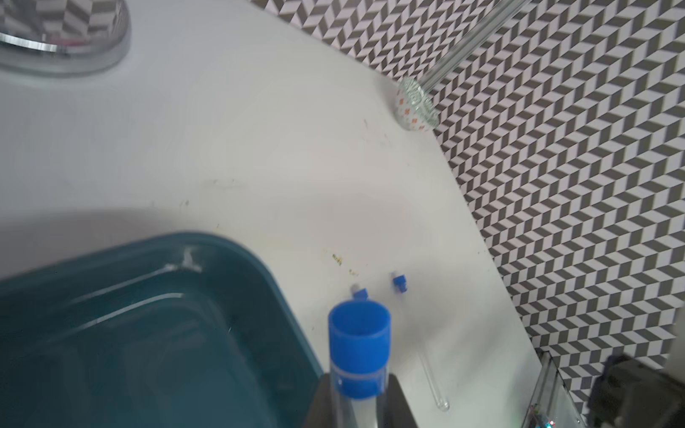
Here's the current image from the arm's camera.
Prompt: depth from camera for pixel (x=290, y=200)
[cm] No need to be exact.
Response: 32 centimetres.

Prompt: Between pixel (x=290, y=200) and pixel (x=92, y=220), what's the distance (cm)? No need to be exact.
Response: 17 centimetres.

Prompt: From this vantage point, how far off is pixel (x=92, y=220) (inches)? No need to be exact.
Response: 8 inches.

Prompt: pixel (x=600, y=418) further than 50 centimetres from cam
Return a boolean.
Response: False

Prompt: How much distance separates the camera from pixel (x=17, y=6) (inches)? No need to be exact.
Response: 8 inches.

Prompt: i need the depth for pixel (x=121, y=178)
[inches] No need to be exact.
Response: 9 inches.

